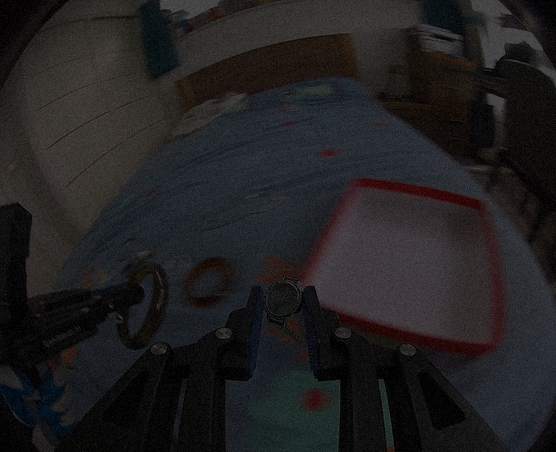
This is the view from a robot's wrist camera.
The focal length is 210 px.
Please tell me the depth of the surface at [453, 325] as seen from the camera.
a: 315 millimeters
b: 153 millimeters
b: 153 millimeters
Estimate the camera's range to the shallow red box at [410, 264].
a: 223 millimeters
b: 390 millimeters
a: 223 millimeters
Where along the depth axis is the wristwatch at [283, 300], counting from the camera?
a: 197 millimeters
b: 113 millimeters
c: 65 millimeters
b: 113 millimeters
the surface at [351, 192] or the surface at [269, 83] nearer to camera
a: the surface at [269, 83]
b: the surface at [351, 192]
b: the surface at [351, 192]
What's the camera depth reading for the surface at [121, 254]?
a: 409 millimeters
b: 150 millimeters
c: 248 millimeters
a: 409 millimeters
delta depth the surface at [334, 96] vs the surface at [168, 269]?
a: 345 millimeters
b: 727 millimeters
b: 727 millimeters
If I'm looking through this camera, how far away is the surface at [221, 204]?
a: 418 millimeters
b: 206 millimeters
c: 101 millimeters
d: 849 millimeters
a: 418 millimeters
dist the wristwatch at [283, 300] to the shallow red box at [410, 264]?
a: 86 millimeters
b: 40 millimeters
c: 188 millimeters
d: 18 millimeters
c: 188 millimeters
